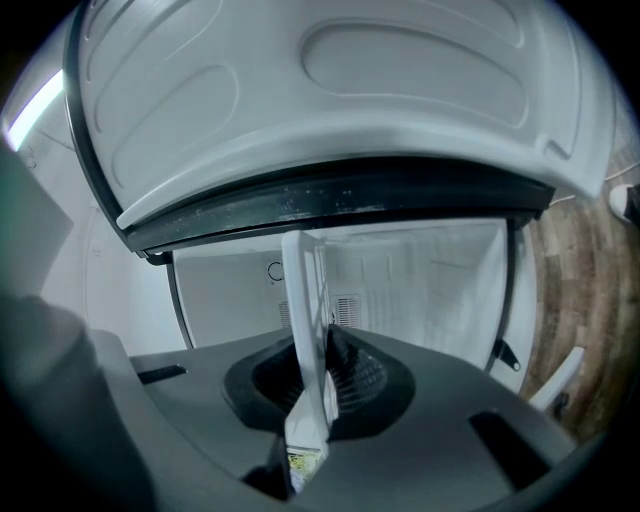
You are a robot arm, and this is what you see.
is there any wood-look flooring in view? yes, on the right side
What depth would a depth sensor at the camera report for the point at (309, 350) in millimetres? Roughly 71 mm
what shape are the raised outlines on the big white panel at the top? they're long, rounded ovals.
Guess how far the spot at (300, 312) is from the lens. Give it in millimetres. Roughly 69 mm
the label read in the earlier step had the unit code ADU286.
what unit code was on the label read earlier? it was ADU286
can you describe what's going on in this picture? a fisheye view from a gripper looks into an open white appliance that seems to be a fridge or freezer. a white panel or rack stands upright in the middle, close to the gripper. there's wood-look flooring on the right and a bright light at the upper left.
